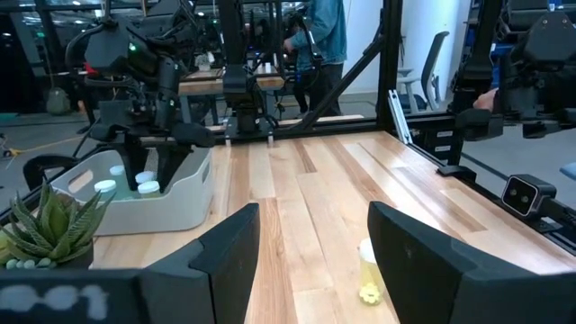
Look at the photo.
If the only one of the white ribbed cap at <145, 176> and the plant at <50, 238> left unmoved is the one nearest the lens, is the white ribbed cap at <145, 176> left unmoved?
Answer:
no
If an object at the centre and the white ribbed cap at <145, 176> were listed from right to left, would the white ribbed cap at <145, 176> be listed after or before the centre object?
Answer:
after
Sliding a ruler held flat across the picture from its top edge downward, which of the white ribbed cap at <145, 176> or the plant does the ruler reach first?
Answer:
the white ribbed cap
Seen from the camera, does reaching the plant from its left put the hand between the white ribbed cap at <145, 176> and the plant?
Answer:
no
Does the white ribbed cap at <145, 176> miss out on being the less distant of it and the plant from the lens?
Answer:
yes
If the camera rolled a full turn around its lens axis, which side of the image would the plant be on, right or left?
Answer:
left
